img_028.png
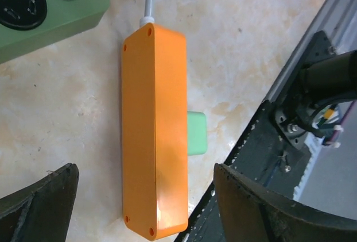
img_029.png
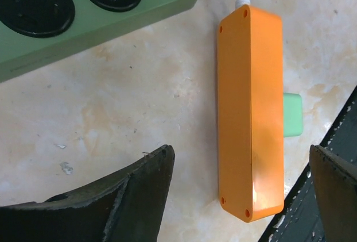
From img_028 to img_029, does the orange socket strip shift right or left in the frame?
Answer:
Right
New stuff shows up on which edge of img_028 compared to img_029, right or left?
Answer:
Right
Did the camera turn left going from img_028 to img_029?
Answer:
Yes
